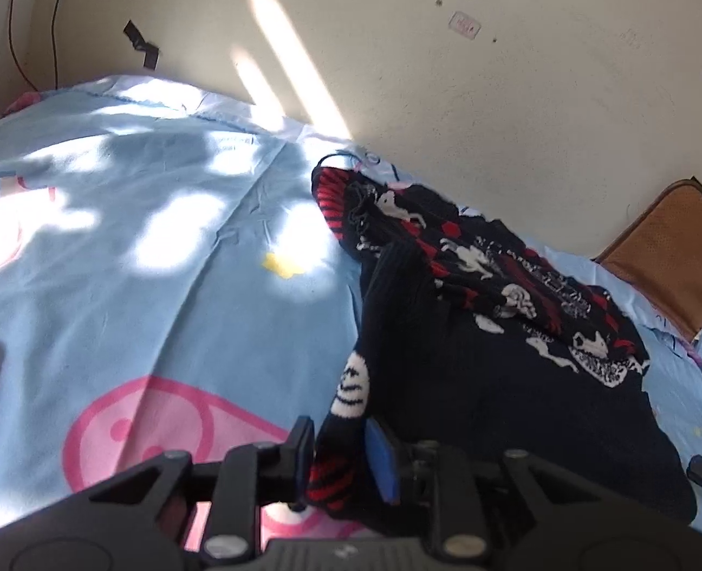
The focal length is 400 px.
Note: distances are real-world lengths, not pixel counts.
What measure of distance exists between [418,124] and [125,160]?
337 mm

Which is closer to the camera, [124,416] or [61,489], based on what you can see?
[61,489]

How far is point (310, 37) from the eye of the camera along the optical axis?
0.407 metres

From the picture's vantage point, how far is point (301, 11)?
38.5cm

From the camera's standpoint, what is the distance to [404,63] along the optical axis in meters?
0.421

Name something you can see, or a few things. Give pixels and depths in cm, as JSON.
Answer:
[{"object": "light blue bedsheet", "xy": [147, 263], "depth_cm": 21.7}, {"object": "brown cushion", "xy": [677, 263], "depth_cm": 51.3}, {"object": "black knit sweater", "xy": [499, 348], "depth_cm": 28.5}]

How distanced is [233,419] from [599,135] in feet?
1.768

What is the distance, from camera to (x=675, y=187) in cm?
44.2

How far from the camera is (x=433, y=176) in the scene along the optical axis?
0.510 meters

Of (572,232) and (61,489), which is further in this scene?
(572,232)

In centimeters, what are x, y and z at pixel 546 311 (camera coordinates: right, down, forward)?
(17.7, 2.0, 33.6)

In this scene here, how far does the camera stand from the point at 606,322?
382 mm

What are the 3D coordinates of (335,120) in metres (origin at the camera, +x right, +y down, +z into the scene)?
(-0.019, -0.205, 0.473)

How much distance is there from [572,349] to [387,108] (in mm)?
341

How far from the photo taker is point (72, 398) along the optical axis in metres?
0.143

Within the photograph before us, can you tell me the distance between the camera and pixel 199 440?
15.9 cm

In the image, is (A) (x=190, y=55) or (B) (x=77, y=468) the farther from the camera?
(A) (x=190, y=55)

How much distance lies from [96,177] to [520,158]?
476 millimetres
